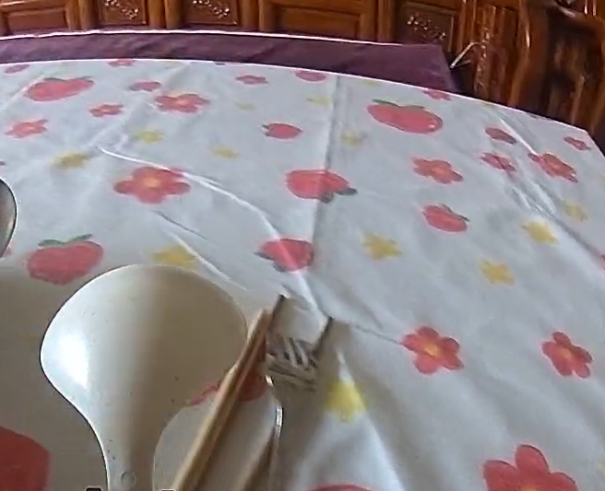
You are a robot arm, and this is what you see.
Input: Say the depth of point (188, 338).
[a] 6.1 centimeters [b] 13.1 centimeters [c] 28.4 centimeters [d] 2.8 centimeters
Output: [b] 13.1 centimeters
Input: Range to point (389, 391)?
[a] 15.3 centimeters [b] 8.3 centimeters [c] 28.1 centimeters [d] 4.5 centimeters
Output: [c] 28.1 centimeters
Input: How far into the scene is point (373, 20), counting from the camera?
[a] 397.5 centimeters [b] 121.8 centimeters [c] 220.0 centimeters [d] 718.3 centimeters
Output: [b] 121.8 centimeters
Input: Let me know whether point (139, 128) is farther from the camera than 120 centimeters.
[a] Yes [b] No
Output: [b] No
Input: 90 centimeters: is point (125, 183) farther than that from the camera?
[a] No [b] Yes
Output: [a] No
